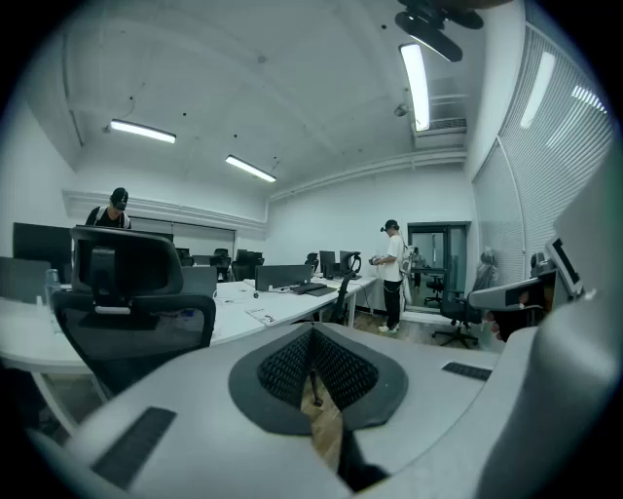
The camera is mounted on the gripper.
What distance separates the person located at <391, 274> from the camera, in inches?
The depth is 75.4 in.
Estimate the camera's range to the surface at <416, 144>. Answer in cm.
Its depth is about 191.1 cm.
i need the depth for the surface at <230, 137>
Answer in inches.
About 91.5 in from the camera.
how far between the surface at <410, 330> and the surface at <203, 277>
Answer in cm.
Roughly 275.7 cm.
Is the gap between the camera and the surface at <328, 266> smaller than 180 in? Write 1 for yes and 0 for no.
1
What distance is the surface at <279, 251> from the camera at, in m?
4.204 m, roughly.
